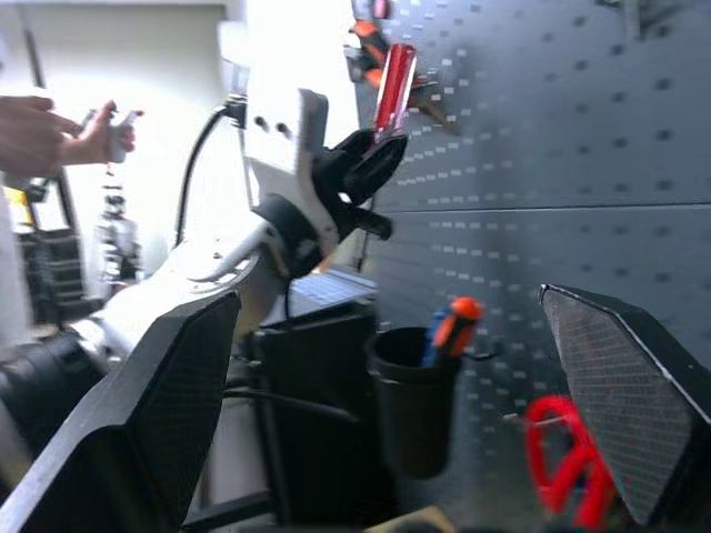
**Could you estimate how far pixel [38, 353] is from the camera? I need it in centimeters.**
24.5 centimeters

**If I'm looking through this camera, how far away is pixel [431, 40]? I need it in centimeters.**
39.0 centimeters

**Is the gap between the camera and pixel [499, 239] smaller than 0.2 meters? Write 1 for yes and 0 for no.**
0

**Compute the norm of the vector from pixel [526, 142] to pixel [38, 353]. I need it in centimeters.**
33.3 centimeters

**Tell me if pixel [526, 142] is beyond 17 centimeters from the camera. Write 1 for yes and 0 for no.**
1

